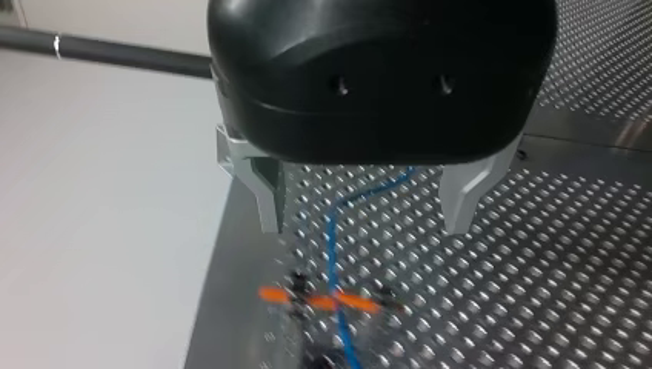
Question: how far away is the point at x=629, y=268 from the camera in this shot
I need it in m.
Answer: Approx. 0.395 metres

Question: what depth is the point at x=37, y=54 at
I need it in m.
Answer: Approx. 0.578 metres

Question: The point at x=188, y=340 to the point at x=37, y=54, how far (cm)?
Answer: Approx. 47.6 centimetres

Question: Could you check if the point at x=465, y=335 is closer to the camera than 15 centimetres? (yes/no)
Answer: No

